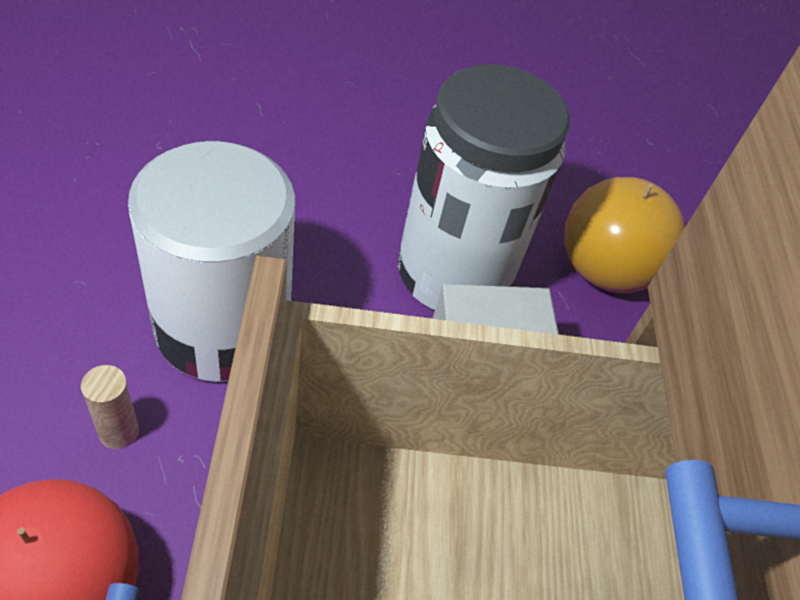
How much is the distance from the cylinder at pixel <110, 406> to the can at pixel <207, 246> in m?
The distance from the cylinder at pixel <110, 406> to the can at pixel <207, 246> is 0.090 metres.
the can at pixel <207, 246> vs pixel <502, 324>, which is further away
In terms of distance to the camera, between the can at pixel <207, 246> and pixel <502, 324> the larger belongs to pixel <502, 324>.
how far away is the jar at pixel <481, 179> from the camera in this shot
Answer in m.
The jar at pixel <481, 179> is at a depth of 0.385 metres.
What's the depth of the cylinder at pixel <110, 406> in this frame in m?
The cylinder at pixel <110, 406> has a depth from the camera of 0.367 metres.
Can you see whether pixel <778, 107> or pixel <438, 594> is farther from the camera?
Comparing how far pixel <778, 107> and pixel <438, 594> are from the camera, the farther is pixel <438, 594>.
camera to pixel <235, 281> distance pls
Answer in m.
From where the picture was taken, pixel <235, 281> is about 0.360 metres away.
